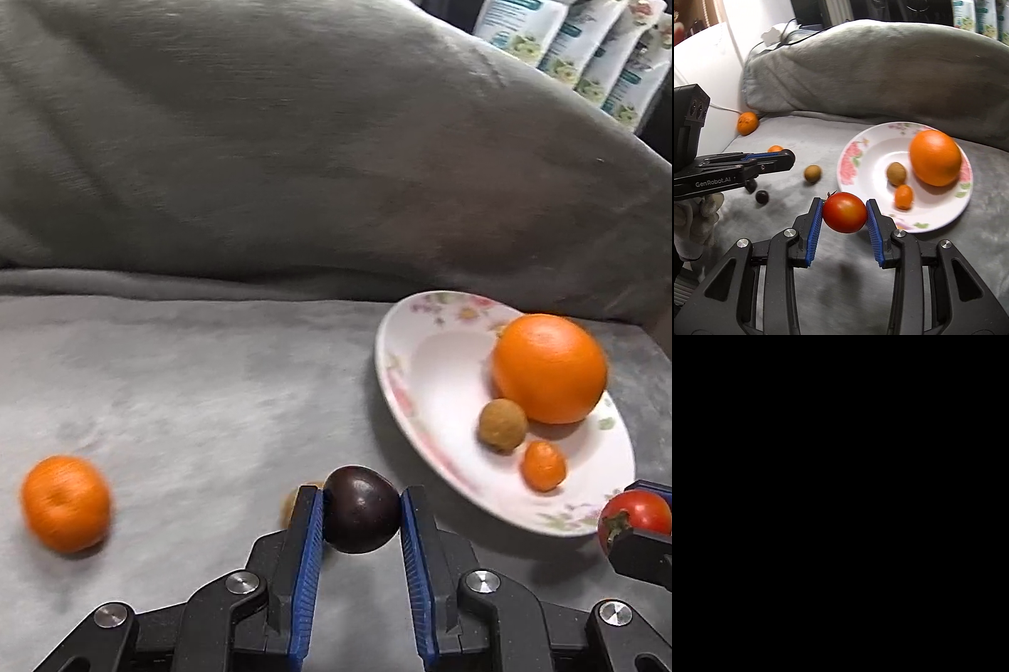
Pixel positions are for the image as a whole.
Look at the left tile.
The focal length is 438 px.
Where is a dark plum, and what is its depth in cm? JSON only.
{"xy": [362, 510], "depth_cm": 11.4}
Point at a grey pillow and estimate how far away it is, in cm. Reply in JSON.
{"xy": [229, 127], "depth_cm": 18.0}
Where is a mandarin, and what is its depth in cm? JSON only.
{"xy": [65, 503], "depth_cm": 12.4}
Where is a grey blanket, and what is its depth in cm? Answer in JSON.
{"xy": [158, 398], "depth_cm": 19.5}
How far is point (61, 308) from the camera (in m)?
0.207
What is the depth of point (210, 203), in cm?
20.9
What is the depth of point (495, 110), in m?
0.212
